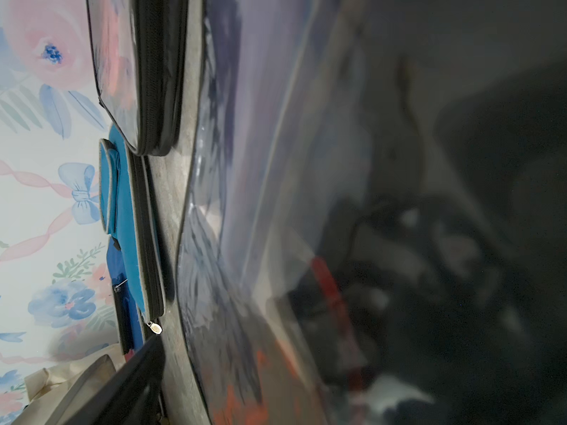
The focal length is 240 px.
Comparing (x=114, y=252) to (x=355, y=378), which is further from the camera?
(x=114, y=252)

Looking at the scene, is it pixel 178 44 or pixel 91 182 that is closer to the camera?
pixel 178 44

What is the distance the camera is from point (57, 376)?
61.5 centimetres

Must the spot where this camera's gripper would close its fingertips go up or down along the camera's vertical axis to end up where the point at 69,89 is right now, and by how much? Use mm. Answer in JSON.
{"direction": "up", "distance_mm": 250}

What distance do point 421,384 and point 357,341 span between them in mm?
24

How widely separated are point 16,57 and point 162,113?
361 millimetres

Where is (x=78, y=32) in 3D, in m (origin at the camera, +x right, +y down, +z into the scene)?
(-0.335, -0.274, 0.365)

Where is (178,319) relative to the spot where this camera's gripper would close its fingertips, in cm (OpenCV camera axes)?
(-12.6, 7.5, 19.6)

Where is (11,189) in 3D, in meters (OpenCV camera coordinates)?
(-0.491, -0.039, 0.395)

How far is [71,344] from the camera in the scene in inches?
23.65

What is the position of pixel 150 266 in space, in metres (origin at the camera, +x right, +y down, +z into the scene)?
(-0.167, 0.063, 0.288)

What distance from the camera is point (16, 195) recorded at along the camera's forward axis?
403 millimetres

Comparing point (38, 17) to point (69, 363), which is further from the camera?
point (69, 363)

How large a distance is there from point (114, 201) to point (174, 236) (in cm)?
14.4

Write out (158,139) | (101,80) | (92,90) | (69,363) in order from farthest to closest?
(69,363) > (92,90) > (101,80) > (158,139)

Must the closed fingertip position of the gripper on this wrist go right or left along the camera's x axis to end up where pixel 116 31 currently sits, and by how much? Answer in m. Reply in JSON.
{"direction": "left", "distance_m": 0.140}

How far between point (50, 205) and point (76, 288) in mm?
216

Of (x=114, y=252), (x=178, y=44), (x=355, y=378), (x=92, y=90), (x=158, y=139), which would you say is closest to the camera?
(x=355, y=378)

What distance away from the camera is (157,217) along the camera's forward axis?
0.30 meters

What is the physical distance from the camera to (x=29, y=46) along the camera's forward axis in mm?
339

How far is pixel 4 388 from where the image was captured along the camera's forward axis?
0.54 m

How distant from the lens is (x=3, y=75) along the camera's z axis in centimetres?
33.4

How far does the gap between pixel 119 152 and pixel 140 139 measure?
0.519 feet

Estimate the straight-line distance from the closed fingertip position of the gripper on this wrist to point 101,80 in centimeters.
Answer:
39.5

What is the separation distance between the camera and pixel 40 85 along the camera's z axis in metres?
0.36

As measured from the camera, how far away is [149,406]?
0.258 feet
